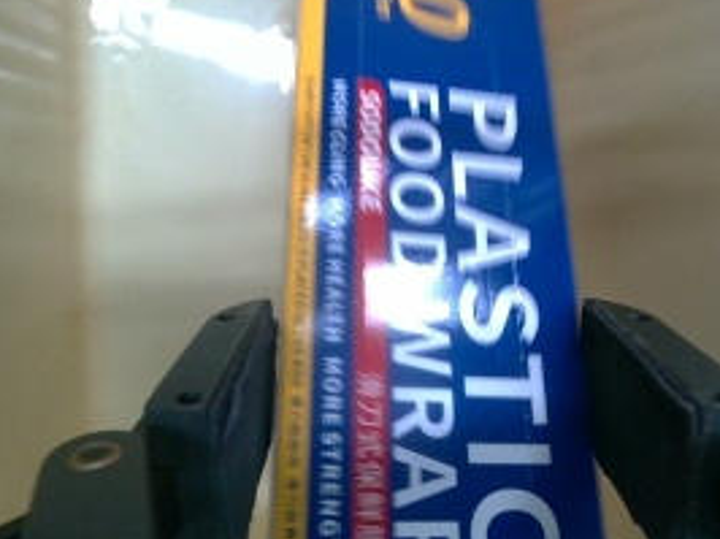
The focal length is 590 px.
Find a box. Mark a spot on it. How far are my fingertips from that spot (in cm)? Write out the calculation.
Where the fingertips would meet: at (418, 345), depth ~ 11.4 cm
Box: at (437, 529), depth ~ 8.4 cm
Forward = object depth - fingertip depth = 8.4 - 11.4 = -3.0 cm
Right of the fingertips ~ 0.0 cm
Down from the fingertips ~ 2.4 cm
Straight-line distance = sqrt(forward**2 + right**2 + down**2) = sqrt((-3.0)**2 + 0.0**2 + 2.4**2) = 3.8 cm
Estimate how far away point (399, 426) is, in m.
0.09
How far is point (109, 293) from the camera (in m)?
0.22
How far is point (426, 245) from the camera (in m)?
0.10
